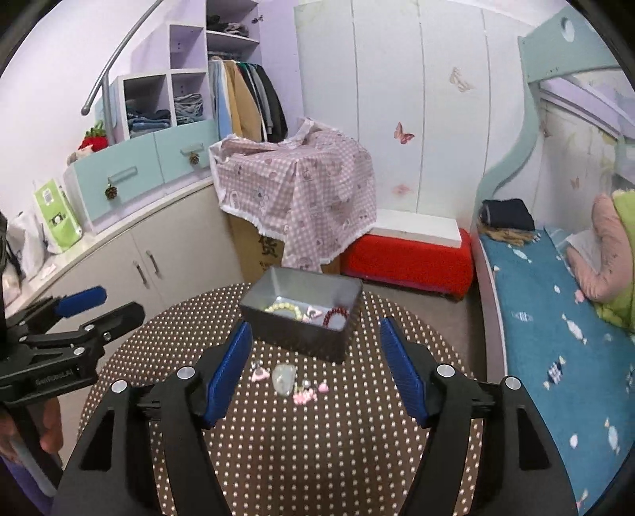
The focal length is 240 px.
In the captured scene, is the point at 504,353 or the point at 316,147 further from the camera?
the point at 316,147

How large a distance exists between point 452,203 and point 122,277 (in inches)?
68.67

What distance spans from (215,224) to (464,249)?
1.283 metres

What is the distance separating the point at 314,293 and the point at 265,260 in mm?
860

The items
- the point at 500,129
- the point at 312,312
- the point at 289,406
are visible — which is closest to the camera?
the point at 289,406

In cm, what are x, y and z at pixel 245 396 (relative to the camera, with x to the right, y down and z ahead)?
(-8.2, 16.1, 26.1)

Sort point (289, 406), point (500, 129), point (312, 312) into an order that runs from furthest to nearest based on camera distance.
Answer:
point (500, 129) → point (312, 312) → point (289, 406)

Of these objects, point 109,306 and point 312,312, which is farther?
point 109,306

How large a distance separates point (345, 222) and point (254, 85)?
37.77 inches

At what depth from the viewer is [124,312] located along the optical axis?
0.410 ft

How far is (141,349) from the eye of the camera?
1.045 feet

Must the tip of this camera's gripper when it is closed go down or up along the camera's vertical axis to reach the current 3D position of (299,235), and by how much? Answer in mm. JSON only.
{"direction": "up", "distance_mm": 145}

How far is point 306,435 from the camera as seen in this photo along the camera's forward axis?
0.715ft

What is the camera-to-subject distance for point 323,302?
0.376 metres

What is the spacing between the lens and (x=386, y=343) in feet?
0.343

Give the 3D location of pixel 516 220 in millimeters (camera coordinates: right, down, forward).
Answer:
(1080, -234, 952)

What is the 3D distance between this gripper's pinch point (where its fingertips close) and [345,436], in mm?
171

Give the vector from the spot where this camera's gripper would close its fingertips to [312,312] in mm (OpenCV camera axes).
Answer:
(-1, 36, 241)

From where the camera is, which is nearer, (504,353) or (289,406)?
(289,406)

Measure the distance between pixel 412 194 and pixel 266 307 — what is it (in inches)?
53.39

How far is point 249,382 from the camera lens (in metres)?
0.278

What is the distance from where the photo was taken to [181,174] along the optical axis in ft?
3.123

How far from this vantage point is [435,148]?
1199 millimetres

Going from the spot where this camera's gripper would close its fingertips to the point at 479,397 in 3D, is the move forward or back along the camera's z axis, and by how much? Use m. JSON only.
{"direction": "back", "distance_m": 0.070}

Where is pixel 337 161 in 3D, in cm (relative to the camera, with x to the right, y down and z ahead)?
(11.5, -48.3, 108.0)

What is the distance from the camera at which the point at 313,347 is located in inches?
11.51

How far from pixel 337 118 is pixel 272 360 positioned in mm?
1480
